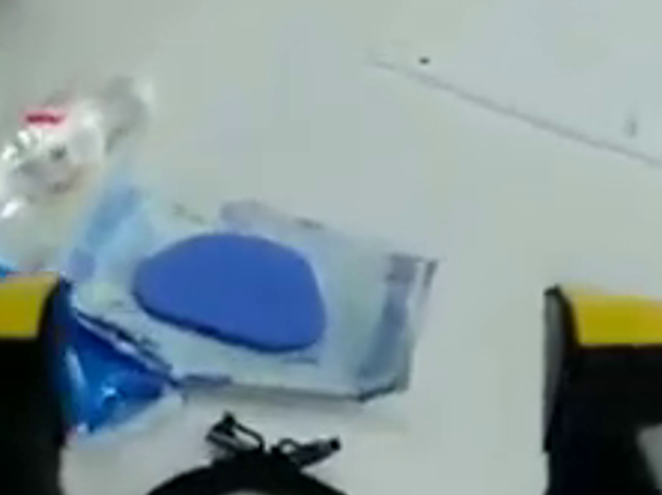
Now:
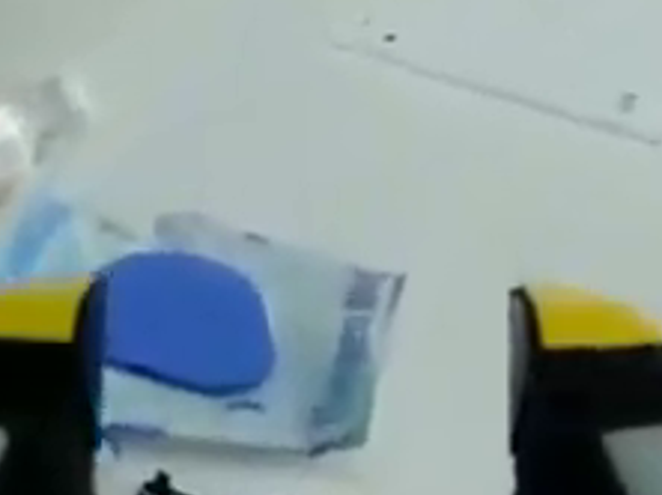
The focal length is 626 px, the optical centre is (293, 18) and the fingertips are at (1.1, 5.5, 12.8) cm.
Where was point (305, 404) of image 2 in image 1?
[353, 360]
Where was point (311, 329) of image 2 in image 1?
[358, 299]
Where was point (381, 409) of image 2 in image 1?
[419, 368]
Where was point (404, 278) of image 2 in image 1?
[436, 263]
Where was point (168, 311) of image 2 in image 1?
[229, 282]
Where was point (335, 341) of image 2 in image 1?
[378, 310]
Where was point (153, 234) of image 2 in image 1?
[219, 218]
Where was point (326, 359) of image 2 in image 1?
[371, 324]
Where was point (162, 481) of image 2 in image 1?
[228, 422]
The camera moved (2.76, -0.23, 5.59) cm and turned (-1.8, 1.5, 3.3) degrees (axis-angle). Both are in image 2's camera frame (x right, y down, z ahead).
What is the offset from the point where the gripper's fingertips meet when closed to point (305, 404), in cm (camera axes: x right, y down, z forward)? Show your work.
Match in image 1: (353, 360)
Lens distortion: too large to triangulate
Depth by eye ≈ 22.8 cm
Right of the camera ≈ 0.5 cm
Down from the camera ≈ 16.3 cm
Offset = (right, down, depth) − fingertips = (0.5, 16.3, 22.8) − (1.1, 5.5, 12.8) = (-0.6, 10.8, 10.0) cm
Would closing now pinch that exact spot? no
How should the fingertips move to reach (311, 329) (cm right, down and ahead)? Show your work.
Match in image 1: (358, 299)
Lens distortion: noticeable, but triangulation still works here
Without the rotation = (358, 299) rotated by (1.8, -1.5, -3.3) degrees = (356, 271)
Parallax in y = 271 − 329 = -58 px
Pixels from centre = 271 − 18 = 253 px
Depth = (focal length × move down − pixels from centre × move ahead) / parallax = (626 × (-0.23) − 253 × 5.59) / (-58) = (-143.98 − 1414.27) / (-58) = -1558.25 / (-58) = 26.9 cm
Right of the camera ≈ 0.8 cm
Down from the camera ≈ 14.7 cm
Offset = (right, down, depth) − fingertips = (0.8, 14.7, 26.9) − (1.1, 5.5, 12.8) = (-0.3, 9.2, 14.1) cm
Would closing now pinch that exact spot? no
